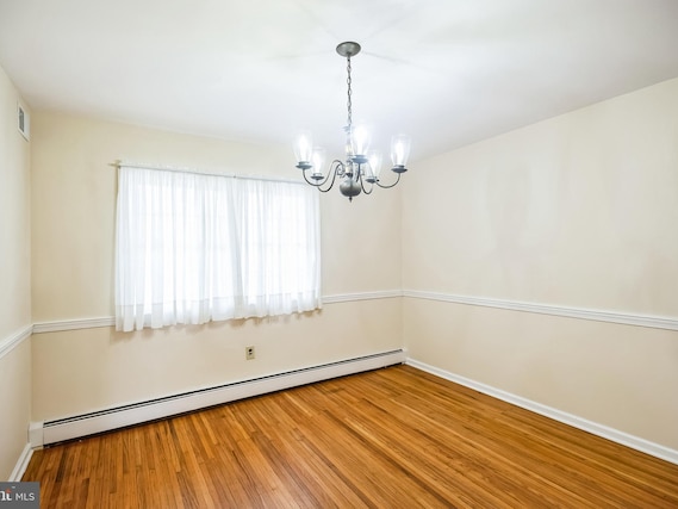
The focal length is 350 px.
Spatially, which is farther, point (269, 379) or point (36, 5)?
point (269, 379)

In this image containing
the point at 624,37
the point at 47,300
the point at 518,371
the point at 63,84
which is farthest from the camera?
the point at 518,371

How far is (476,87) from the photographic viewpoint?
236cm

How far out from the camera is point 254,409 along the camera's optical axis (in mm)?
3139

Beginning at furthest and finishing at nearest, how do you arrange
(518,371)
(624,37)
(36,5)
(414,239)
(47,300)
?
(414,239) > (518,371) > (47,300) > (624,37) > (36,5)

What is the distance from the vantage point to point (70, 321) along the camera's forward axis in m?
2.68

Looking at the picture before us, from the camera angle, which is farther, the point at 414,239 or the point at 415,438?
the point at 414,239

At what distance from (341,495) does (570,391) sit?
2043 mm

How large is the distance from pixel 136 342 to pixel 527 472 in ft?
9.94

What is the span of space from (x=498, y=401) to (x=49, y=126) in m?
4.41

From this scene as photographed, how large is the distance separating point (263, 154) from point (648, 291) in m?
3.35

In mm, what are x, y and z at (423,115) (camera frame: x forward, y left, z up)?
(2820, -682, 1125)

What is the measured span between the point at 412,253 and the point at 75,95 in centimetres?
350

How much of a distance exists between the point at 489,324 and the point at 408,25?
2.76 meters

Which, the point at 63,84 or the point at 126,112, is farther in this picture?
the point at 126,112

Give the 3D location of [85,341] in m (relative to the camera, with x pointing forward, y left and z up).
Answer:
(2.73, 1.99, -0.68)

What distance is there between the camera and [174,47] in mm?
1846

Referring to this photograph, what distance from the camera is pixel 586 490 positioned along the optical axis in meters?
2.03

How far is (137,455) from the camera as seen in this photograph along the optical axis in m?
2.41

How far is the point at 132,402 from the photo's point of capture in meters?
2.86

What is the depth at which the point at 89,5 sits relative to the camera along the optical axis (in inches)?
60.0

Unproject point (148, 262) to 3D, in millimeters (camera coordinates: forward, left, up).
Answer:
(2925, 1598, -70)

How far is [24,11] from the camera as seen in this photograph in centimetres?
156
